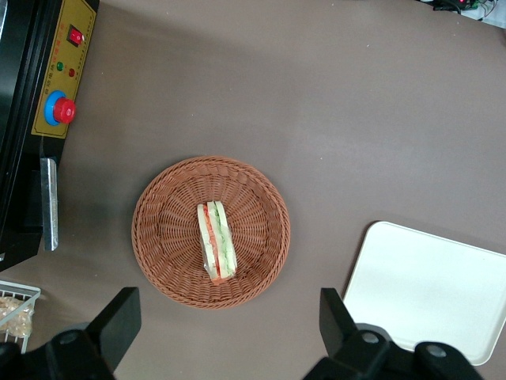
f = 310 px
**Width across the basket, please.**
29.4 centimetres

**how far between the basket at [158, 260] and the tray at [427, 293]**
57.7 centimetres

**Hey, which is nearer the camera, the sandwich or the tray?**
The sandwich

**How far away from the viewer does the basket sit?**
59.7 centimetres

